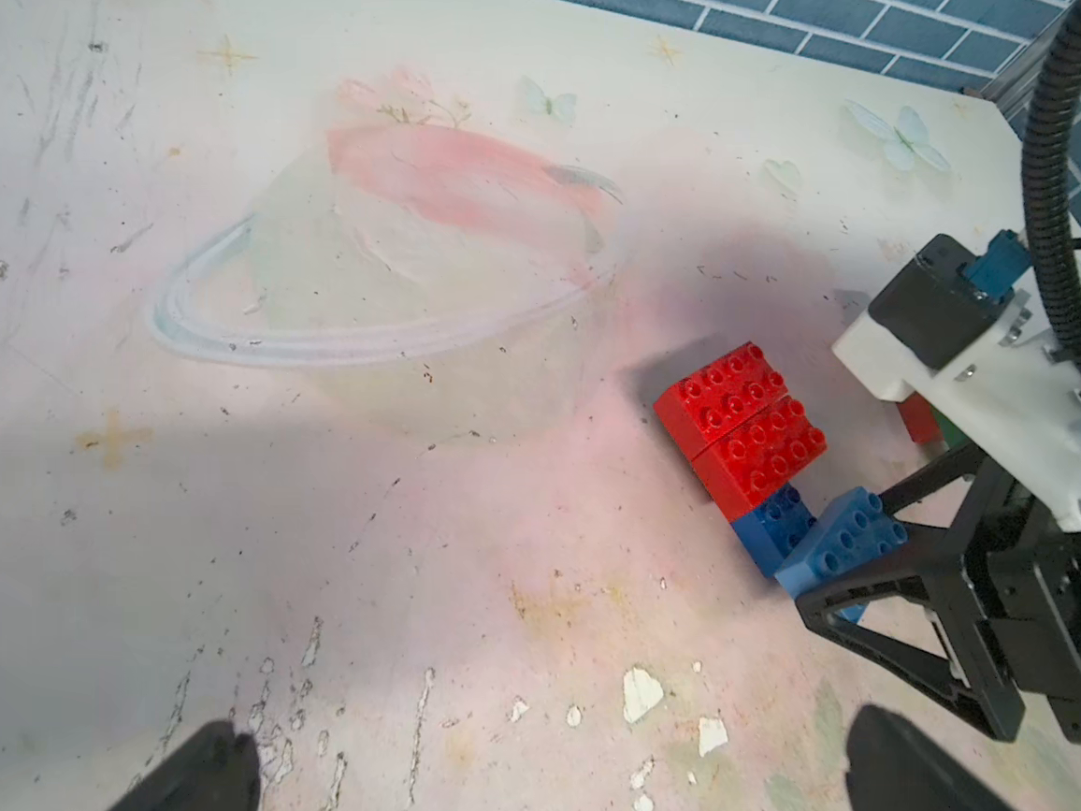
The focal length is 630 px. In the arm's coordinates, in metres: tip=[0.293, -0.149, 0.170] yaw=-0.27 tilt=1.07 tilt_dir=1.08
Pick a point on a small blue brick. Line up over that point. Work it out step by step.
Small blue brick: pixel (854, 537)
Spot straight below the gripper: (386, 763)
Offset right in the image ≈ 0.185 m
Offset up in the image ≈ 0.079 m
Image right, in the arm's axes = (cos(yaw), sin(yaw)) = (cos(-0.27), sin(-0.27)) = (0.964, -0.267)
Image up, in the arm's axes = (-sin(yaw), cos(yaw)) = (0.267, 0.964)
Move = offset right × image right + offset up × image up = 0.185 × (0.964, -0.267) + 0.079 × (0.267, 0.964) = (0.199, 0.027) m
Goal = tip + move = (0.293, -0.149) + (0.199, 0.027) = (0.492, -0.122) m
Length of the move = √(0.199² + 0.027²) = 0.201 m
Lined up before moving (within 0.02 m)? 0.201 ≥ 0.02, so no
